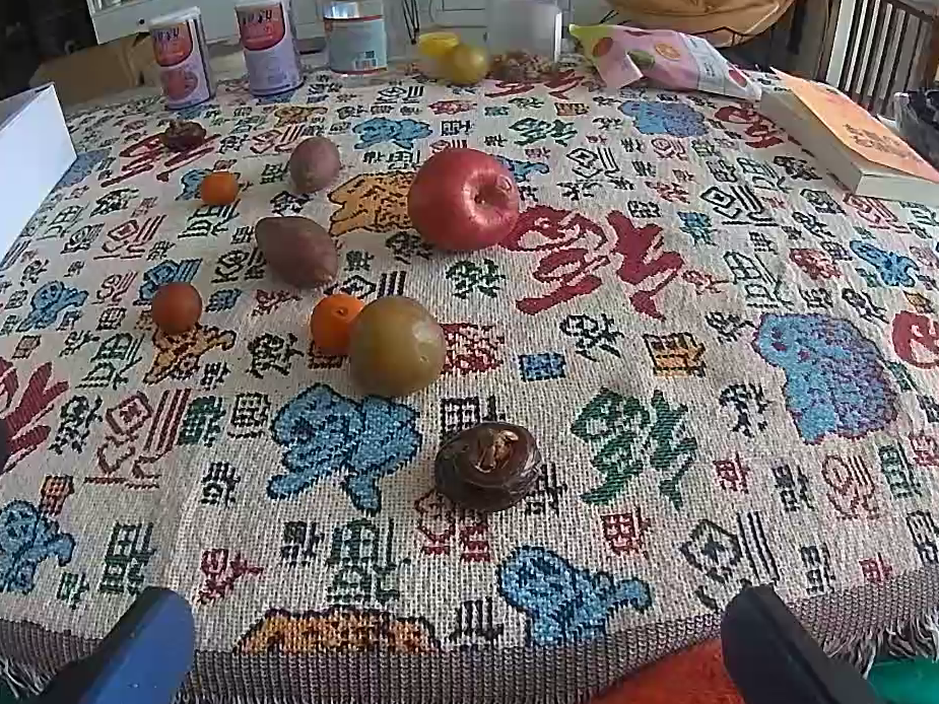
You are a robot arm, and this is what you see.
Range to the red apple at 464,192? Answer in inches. 14.2 in.
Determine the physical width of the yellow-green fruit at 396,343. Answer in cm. 4.6 cm.
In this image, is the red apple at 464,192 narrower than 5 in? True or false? True.
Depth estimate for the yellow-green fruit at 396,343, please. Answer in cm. 29.7 cm.
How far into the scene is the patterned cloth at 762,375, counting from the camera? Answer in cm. 31.6 cm.
